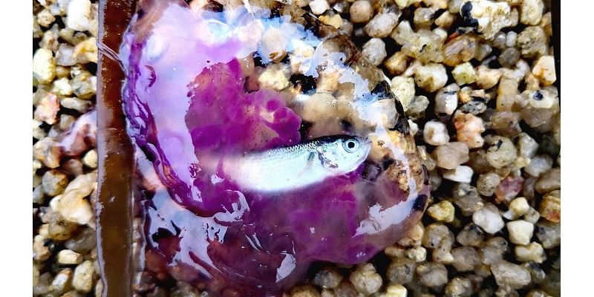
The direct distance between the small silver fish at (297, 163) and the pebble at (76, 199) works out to 43 mm.
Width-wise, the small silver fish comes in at 8 mm.
